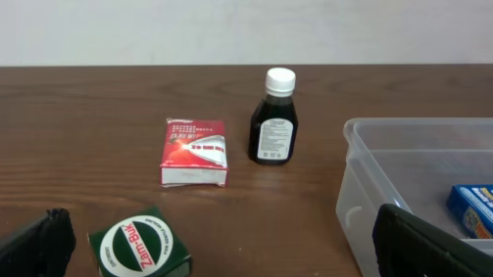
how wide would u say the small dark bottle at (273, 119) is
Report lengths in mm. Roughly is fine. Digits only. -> 46
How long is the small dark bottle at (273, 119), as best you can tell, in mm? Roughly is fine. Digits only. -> 114
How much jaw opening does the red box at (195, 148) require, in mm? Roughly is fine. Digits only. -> 66
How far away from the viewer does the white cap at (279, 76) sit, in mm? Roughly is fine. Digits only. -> 325
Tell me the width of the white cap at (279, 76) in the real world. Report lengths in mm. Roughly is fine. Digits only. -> 29
